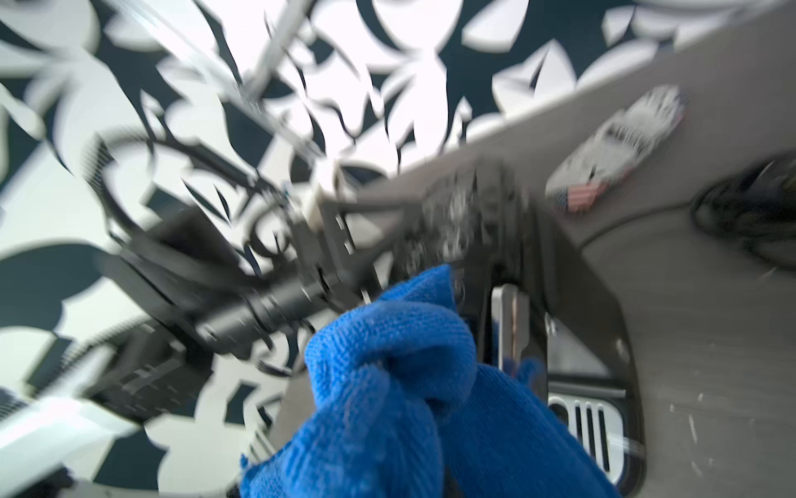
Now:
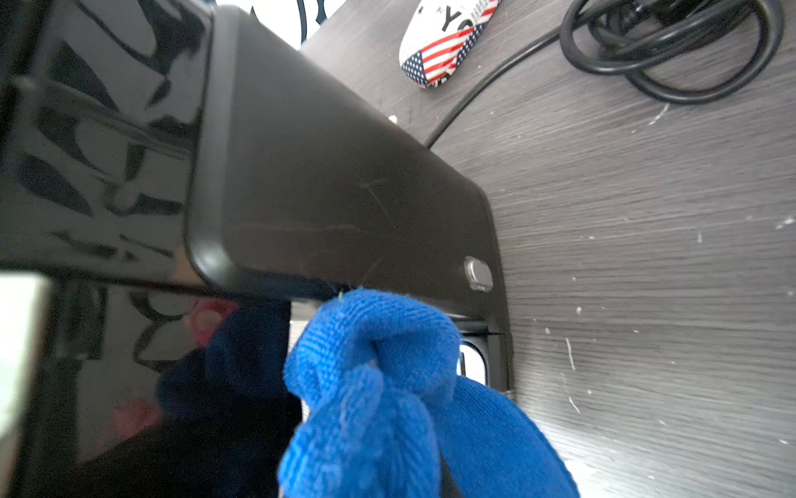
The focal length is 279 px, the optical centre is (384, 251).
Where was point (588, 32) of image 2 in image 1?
[710, 209]
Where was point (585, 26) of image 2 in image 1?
[707, 205]
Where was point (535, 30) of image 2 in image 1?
[660, 195]
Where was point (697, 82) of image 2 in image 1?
out of view
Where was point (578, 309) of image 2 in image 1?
[700, 395]
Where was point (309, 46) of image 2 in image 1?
[449, 156]
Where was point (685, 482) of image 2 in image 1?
out of view
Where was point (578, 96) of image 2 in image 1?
[697, 247]
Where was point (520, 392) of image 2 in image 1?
[645, 450]
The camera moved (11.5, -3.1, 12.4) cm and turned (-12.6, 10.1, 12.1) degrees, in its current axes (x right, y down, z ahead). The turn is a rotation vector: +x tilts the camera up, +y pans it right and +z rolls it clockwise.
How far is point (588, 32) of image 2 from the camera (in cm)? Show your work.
In image 1: (710, 209)
Lens distortion: small, but non-square pixels can throw off triangulation
Estimated depth ≈ 18.7 cm
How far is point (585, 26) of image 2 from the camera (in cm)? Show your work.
In image 1: (707, 205)
Lens distortion: small, but non-square pixels can throw off triangulation
Estimated depth ≈ 18.9 cm
